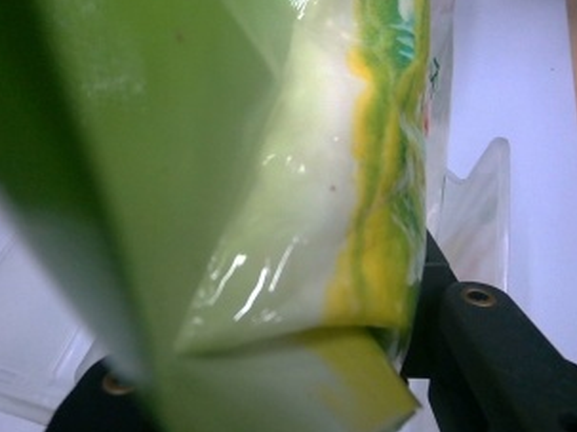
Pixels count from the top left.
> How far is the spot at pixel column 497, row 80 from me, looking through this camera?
29.7 cm
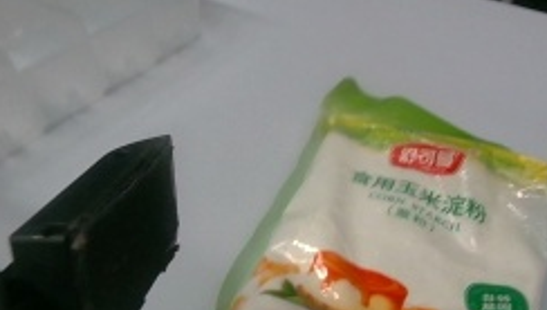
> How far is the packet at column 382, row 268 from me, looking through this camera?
20.4 cm
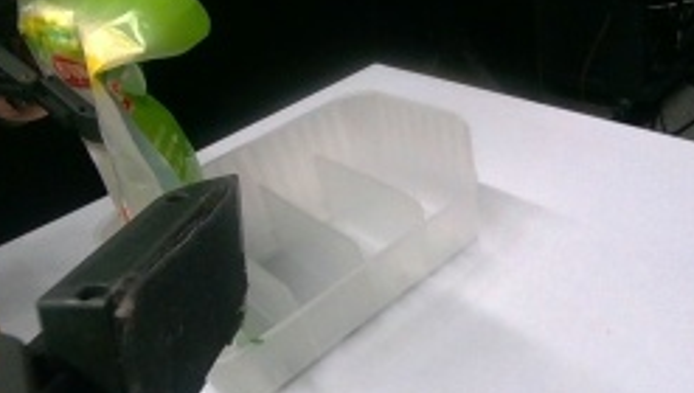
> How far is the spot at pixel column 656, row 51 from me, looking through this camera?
175.5 cm
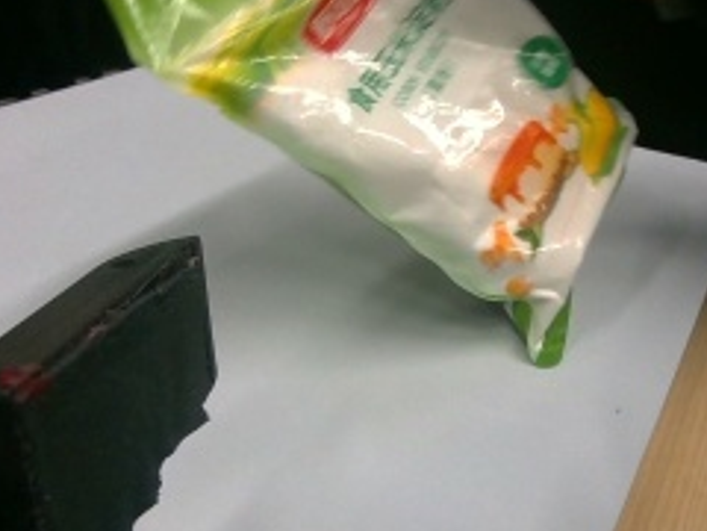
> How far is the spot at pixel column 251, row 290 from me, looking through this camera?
31.5 cm
